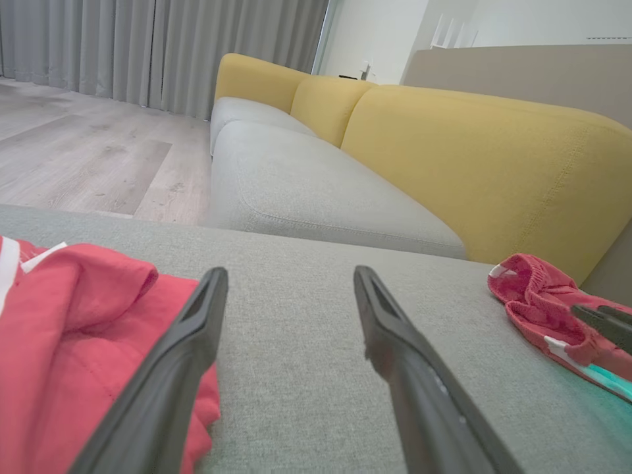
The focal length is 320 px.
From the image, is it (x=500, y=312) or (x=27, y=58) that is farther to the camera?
(x=27, y=58)

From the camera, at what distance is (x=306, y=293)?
298 mm

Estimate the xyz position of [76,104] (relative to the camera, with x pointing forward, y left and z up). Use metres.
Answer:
(2.415, 1.906, 1.066)

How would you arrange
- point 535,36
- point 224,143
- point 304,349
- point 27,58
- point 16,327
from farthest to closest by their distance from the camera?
1. point 27,58
2. point 535,36
3. point 224,143
4. point 304,349
5. point 16,327

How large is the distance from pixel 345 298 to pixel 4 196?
1.259 meters

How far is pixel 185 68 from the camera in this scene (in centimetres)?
306.9

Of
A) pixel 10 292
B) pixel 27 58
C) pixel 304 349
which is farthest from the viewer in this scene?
pixel 27 58

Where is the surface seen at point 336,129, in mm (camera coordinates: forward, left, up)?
(1708, -104, 557)

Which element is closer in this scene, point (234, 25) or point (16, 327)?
point (16, 327)

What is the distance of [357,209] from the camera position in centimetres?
69.8

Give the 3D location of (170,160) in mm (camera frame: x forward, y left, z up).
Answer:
(1764, 820, 429)

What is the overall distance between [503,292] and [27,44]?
395.1 centimetres

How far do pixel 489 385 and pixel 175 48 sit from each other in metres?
3.627

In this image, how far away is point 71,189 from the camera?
114.3 cm

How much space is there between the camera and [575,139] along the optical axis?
683mm

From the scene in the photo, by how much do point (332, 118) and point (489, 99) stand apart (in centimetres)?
95.8

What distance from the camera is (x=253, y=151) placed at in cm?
92.9

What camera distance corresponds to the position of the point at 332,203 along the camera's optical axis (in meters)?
0.685

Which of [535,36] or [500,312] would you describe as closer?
[500,312]

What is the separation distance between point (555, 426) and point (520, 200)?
607 millimetres

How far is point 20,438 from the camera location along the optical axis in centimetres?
9.2

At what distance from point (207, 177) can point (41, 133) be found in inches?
36.30

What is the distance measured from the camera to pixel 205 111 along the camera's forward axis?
327.6cm
